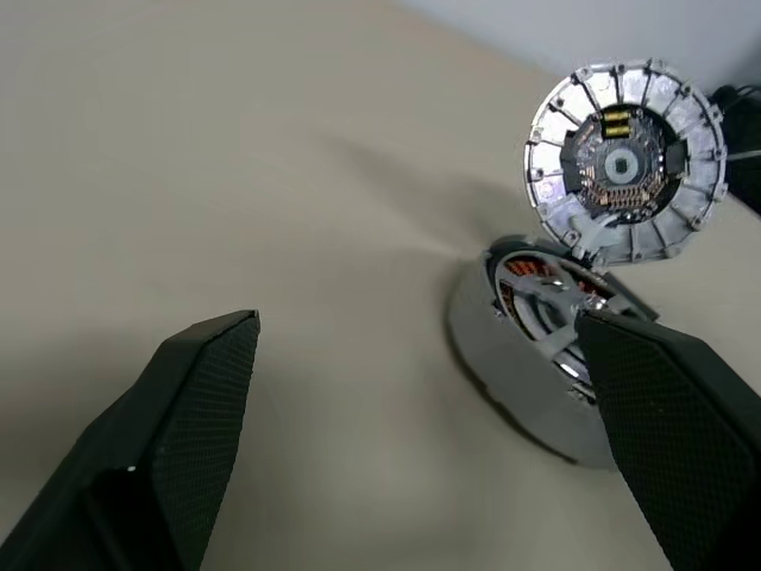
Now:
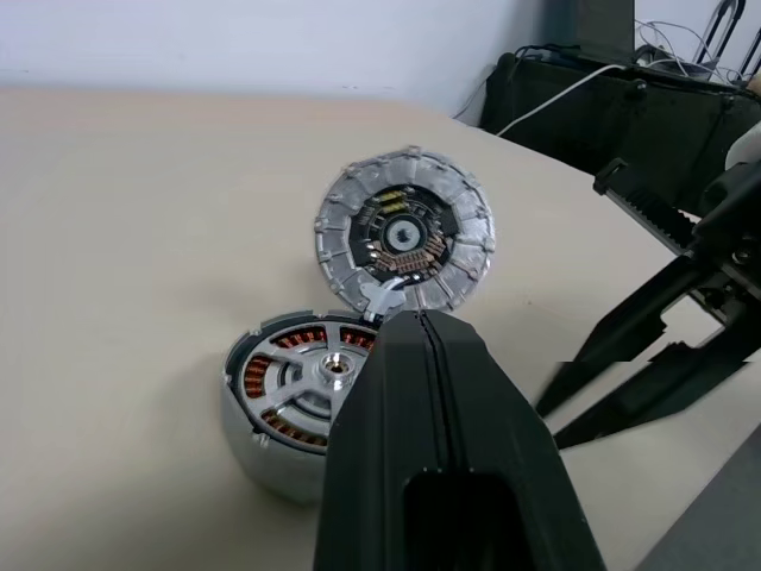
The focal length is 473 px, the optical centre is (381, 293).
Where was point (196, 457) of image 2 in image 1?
[403, 320]
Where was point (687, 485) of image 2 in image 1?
out of view
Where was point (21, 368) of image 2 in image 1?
[248, 168]
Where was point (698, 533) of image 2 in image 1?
out of view
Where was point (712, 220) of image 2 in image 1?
out of view
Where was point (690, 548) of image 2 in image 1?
out of view
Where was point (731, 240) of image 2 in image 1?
out of view
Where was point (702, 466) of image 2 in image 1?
out of view
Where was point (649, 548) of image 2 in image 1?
out of view
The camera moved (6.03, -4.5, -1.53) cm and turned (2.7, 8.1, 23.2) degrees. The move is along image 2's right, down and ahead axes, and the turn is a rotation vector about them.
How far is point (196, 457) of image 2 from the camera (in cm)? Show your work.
Match in image 1: (403, 320)
Lens distortion: small
Corrected for the turn = (403, 320) rotated by (-2.7, -8.1, -23.2) degrees = (351, 344)
Shift in x = 351 - 196 = 155 px
Pixels from centre = 351 - 381 = -30 px
Depth = (focal length * move right - pixels from centre * move ahead) / shift = (473 * 6.03 - (-30) * (-1.53)) / 155 = (2852.19 - 45.9) / 155 = 2806.29 / 155 = 18.1 cm
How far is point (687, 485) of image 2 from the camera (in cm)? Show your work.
Match in image 1: out of view, so can't triangulate
Depth ~ 21.0 cm
